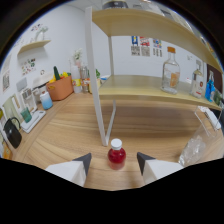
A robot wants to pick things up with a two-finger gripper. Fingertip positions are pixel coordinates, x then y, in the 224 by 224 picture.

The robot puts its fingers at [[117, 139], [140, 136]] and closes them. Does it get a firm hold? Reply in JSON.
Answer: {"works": false, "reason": "misses"}

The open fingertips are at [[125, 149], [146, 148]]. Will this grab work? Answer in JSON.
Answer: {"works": false, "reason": "misses"}

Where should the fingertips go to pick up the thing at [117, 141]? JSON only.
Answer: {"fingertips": [[106, 152], [127, 151]]}

